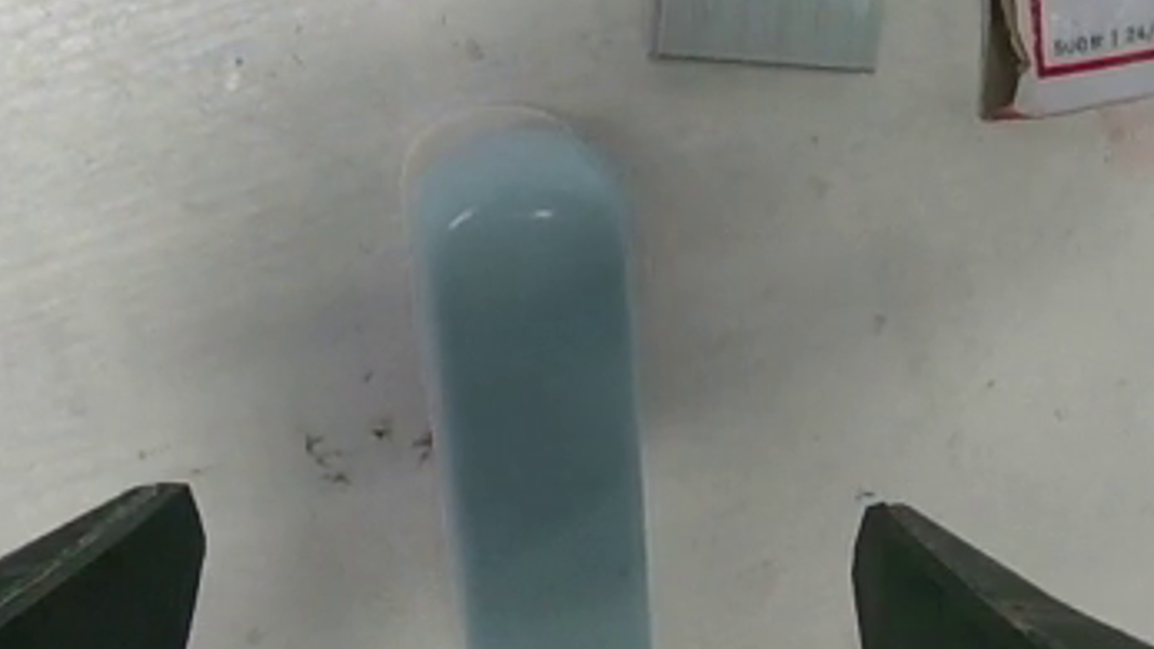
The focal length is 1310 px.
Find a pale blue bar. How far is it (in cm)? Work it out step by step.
Pixel: (517, 204)
Endpoints: (444, 470), (639, 448)
Apparent size = √((639 - 444)² + (470 - 448)²) = 196 px
Physical size ≈ 2.7 cm
Depth = focal length × physical size / apparent size = 1310 × 2.7 / 196 = 18.0 cm
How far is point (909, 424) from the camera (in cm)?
23.5
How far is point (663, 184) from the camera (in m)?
0.217
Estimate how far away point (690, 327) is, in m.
0.224
